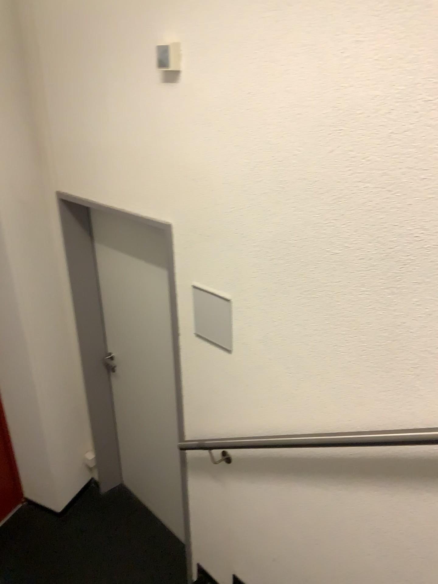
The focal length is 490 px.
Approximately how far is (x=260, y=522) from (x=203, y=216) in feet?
4.04

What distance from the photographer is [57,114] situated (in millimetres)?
2236

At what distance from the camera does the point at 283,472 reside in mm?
1750

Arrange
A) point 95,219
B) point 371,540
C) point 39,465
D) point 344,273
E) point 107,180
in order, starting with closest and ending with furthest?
point 344,273
point 371,540
point 107,180
point 95,219
point 39,465

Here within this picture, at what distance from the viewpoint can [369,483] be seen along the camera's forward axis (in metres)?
1.47

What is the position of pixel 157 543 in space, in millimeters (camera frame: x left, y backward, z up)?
(357, -2859, -1516)

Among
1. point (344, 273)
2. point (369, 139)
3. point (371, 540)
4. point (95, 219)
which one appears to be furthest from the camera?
point (95, 219)

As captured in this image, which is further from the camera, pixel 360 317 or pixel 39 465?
pixel 39 465

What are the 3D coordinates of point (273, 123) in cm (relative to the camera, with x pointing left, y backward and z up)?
(-16, -135, 45)

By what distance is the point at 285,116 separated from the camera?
1.32 m

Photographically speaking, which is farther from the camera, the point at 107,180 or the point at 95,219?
the point at 95,219

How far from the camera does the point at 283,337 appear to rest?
5.11 feet

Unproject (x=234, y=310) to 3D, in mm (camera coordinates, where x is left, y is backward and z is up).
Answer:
(-59, -1688, -86)

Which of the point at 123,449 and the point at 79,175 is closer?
the point at 79,175

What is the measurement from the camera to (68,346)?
289 cm

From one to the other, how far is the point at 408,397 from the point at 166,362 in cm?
133

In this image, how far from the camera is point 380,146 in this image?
1146mm

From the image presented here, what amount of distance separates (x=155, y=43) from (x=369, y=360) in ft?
4.03

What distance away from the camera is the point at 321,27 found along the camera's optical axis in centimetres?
117

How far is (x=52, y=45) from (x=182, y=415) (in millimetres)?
1704

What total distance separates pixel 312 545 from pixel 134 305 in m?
1.35

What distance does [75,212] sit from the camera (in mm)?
2607

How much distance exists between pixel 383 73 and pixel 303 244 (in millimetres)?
486
